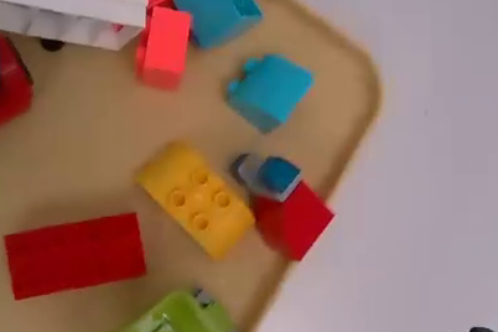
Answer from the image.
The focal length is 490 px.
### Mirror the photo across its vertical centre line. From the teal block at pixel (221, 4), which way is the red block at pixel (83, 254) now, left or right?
Right

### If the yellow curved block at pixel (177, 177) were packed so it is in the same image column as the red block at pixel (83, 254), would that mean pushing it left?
Yes

